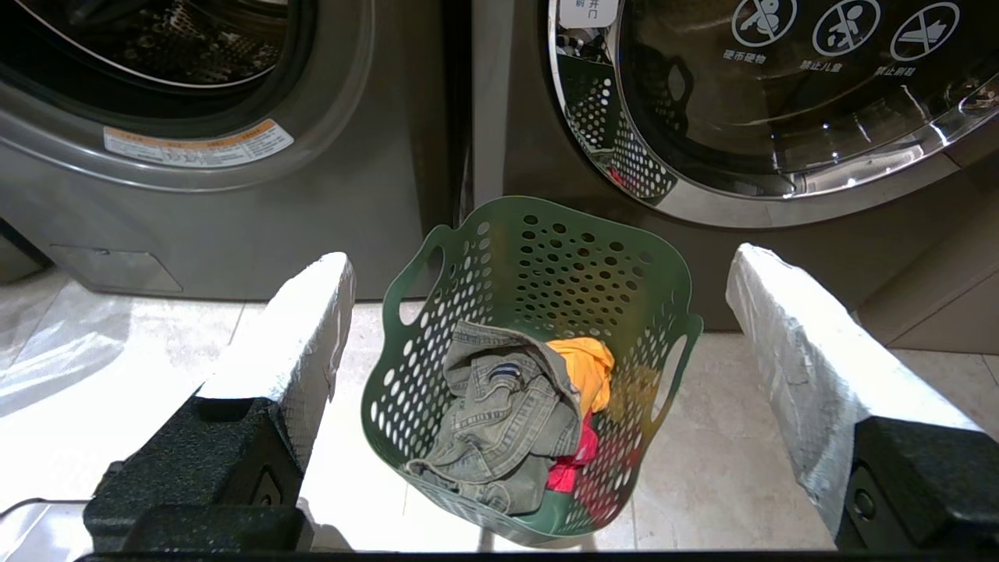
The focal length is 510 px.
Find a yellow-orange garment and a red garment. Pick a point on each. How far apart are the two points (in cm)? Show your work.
Yellow-orange garment: at (584, 352), depth ≈ 76.0 cm
Red garment: at (567, 474), depth ≈ 74.7 cm
Offset across the image ≈ 18.3 cm
Depth offset = 76.0 − 74.7 = 1.3 cm
Straight-line distance = √(offset across the image² + depth offset²) = √(18.3² + 1.3²) = 18.3 cm
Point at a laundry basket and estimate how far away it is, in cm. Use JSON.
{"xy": [556, 274], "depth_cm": 75.9}
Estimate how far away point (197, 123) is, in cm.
64.4
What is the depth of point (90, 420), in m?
0.783
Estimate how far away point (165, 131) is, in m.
0.646
